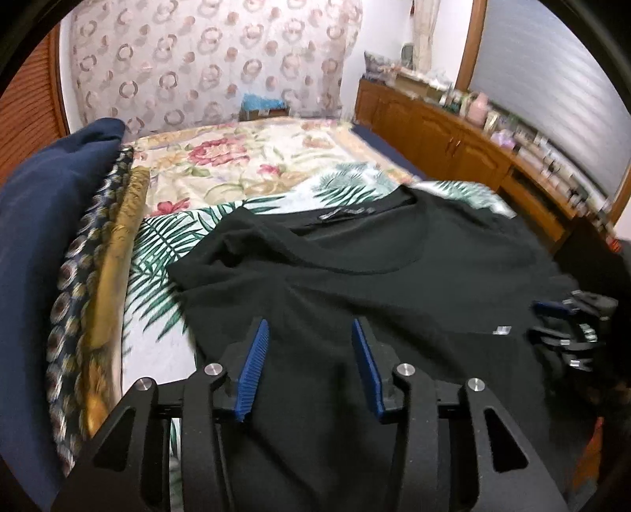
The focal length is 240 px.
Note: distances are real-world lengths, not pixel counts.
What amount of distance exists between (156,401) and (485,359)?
0.209m

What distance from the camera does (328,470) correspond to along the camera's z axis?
0.096m

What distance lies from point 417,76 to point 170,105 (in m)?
1.793

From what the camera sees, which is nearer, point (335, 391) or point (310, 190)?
point (335, 391)

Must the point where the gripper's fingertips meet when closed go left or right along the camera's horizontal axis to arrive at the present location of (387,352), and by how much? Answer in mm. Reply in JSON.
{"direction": "right", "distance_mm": 31}

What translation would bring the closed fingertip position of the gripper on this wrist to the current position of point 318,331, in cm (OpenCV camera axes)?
(0.6, 0.7, 2.0)

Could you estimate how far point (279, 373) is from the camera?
0.424 feet

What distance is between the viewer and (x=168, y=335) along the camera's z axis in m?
0.137

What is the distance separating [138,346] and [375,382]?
0.485 feet

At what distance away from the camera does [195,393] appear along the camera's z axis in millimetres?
62

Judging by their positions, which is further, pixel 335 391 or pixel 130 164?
pixel 130 164

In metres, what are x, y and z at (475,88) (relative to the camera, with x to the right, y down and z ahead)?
(1.276, -1.360, 1.154)

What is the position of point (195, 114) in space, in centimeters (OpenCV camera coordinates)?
(-84.8, -113.2, 143.0)

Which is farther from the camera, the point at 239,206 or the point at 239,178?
the point at 239,178

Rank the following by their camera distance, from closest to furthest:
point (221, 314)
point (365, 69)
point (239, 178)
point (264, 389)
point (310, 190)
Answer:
point (264, 389), point (221, 314), point (310, 190), point (239, 178), point (365, 69)

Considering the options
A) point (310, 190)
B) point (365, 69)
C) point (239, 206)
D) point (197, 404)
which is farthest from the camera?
point (365, 69)

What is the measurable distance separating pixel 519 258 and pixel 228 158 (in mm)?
920

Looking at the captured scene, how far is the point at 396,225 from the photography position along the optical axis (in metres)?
0.229

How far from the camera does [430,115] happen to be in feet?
4.066

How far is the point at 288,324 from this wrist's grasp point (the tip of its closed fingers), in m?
0.023

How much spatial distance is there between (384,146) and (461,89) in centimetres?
110.8

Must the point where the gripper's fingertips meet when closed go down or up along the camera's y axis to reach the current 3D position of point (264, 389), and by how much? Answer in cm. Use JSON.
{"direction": "down", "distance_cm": 3.4}

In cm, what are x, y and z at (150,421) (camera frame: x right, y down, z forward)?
(-4.8, 4.8, 5.1)

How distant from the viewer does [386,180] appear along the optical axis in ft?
2.576

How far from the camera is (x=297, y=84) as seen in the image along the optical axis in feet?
5.070

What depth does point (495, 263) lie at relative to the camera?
0.216 meters

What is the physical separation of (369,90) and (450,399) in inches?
89.26
